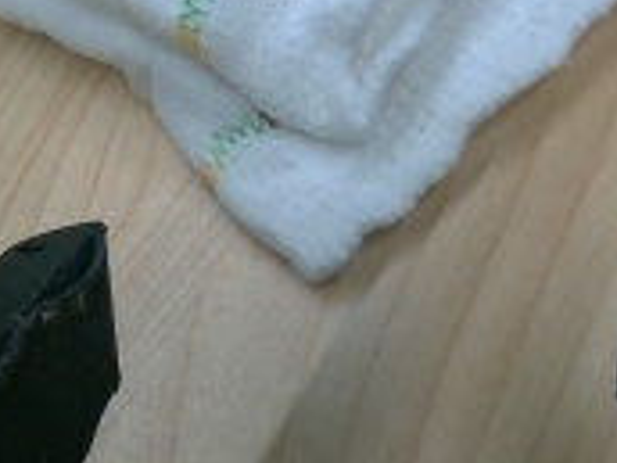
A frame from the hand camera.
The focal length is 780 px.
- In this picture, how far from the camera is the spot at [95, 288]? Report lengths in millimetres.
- 95 millimetres
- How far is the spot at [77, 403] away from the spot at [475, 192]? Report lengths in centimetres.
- 7.9 centimetres
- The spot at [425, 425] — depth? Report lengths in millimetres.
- 124 millimetres
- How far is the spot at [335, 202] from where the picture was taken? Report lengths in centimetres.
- 13.8 centimetres
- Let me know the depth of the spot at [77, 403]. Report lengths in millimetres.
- 90 millimetres
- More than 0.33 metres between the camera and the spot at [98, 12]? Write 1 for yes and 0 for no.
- 0
